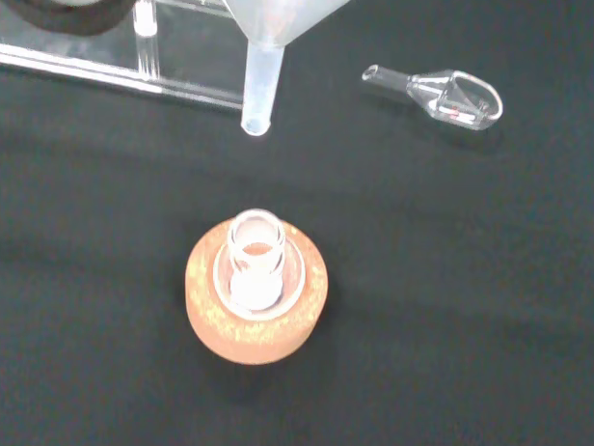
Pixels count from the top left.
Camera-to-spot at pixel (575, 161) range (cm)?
44.8

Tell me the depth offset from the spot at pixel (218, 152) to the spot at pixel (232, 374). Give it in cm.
-7.6

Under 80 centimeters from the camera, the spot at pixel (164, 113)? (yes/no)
Yes

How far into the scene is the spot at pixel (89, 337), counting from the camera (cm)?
32.3

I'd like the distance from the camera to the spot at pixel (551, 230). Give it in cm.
41.1

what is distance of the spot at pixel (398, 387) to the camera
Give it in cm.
33.6

